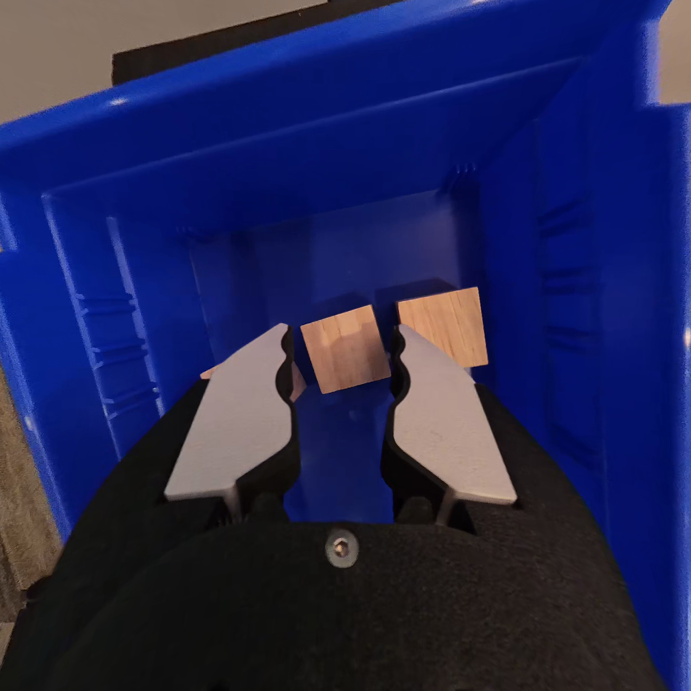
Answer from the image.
<question>Tell me which of the plain-faced wooden cube @ (346, 347) and pixel (205, 447) is more distant from the lens.</question>
<answer>the plain-faced wooden cube @ (346, 347)</answer>
<question>Measure how far the plain-faced wooden cube @ (346, 347) and the blue plastic bin @ (261, 149) are from each other. A rough figure will do. Say it as you would aloud.</question>
<answer>nine centimetres</answer>
<question>Tell me whether pixel (228, 513) is closer to the camera than the blue plastic bin @ (261, 149).</question>
<answer>yes</answer>
